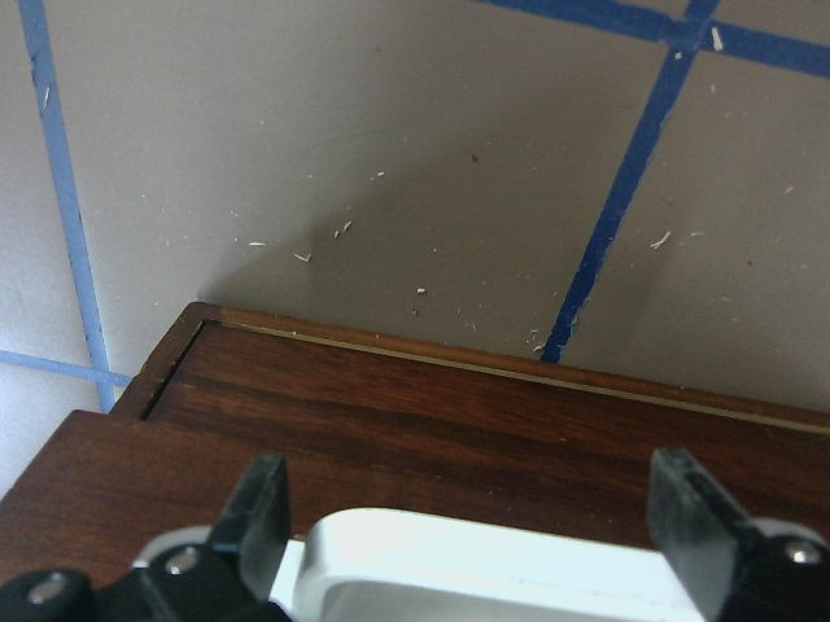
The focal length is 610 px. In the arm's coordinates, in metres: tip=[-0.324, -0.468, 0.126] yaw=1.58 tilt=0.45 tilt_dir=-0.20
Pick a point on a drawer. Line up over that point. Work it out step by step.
Drawer: at (428, 429)
Going straight down, the gripper lands at: (485, 218)
Offset right in the image ≈ -0.021 m
Offset up in the image ≈ -0.077 m
Image right, in the arm's axes = (cos(yaw), sin(yaw)) = (cos(1.58), sin(1.58)) = (-0.009, 1.000)
Image up, in the arm's axes = (-sin(yaw), cos(yaw)) = (-1.000, -0.009)
Move = offset right · image right + offset up · image up = -0.021 · (-0.009, 1.000) + (-0.077) · (-1.000, -0.009) = (0.077, -0.020) m
Target = tip + move = (-0.324, -0.468) + (0.077, -0.020) = (-0.247, -0.488) m
Length of the move = √(0.077² + (-0.020)²) = 0.080 m
Lined up before moving (within 0.02 m)? 0.080 ≥ 0.02, so no
